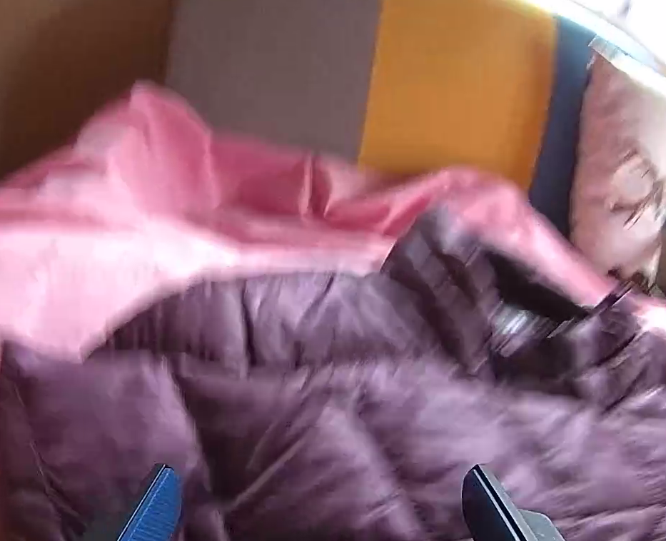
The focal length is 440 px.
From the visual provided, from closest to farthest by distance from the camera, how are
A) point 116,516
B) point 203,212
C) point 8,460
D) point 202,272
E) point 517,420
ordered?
1. point 116,516
2. point 8,460
3. point 517,420
4. point 202,272
5. point 203,212

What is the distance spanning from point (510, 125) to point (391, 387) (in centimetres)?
84.2

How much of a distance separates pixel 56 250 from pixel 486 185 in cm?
74.5

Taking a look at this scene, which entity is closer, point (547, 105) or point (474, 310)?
point (474, 310)

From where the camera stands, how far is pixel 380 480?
12.8cm

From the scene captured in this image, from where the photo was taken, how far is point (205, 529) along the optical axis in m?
0.115

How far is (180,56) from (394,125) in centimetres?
42.7

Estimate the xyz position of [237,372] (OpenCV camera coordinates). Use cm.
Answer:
(-3.7, 3.8, 16.3)

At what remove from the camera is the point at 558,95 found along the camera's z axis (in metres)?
0.825

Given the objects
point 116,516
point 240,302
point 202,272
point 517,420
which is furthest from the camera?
point 202,272

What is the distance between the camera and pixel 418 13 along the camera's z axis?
0.749 meters

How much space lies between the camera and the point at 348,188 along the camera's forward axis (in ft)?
2.609

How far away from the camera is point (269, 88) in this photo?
0.774 m

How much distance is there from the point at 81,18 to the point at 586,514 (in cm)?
127.4

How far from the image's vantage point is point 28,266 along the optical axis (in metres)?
0.255

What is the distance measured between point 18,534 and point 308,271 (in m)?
0.182

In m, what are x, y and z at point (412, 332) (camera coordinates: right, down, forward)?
(0.039, 0.030, 0.213)

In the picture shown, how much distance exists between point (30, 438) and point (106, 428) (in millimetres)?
29

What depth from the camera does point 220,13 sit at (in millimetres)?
712

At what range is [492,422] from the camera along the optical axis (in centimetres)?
15.6

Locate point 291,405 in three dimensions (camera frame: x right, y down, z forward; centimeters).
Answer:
(-1.5, 4.8, 15.2)
